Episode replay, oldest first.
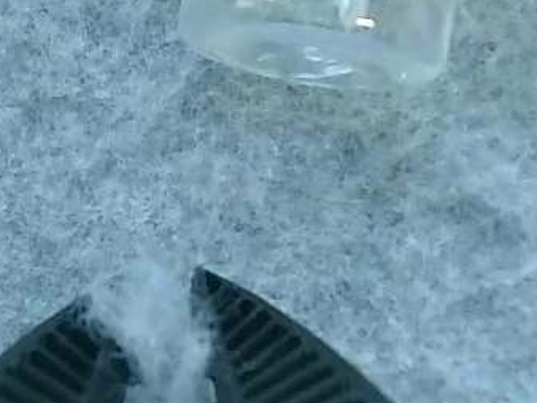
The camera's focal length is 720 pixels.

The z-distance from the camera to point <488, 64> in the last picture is 13.6 centimetres.
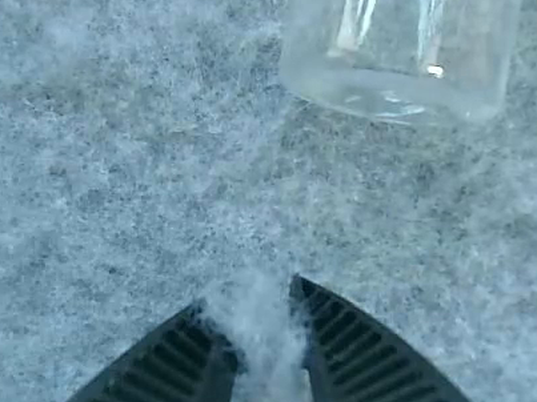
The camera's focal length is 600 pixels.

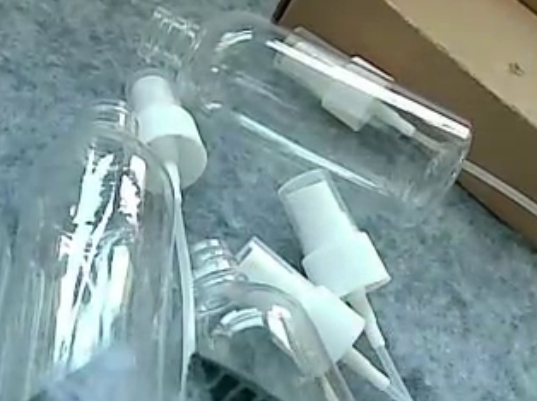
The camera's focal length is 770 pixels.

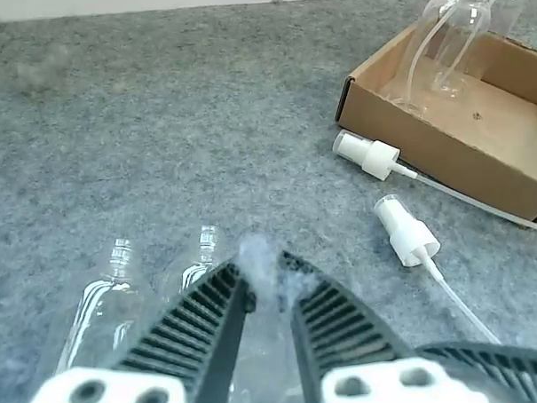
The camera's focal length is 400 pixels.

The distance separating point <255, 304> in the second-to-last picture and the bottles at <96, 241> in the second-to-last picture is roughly 4.4 centimetres.
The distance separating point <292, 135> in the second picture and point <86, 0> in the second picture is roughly 5.7 centimetres.
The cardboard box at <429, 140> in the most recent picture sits 25.1 centimetres from the camera.
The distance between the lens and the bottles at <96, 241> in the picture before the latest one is 18.5 centimetres.
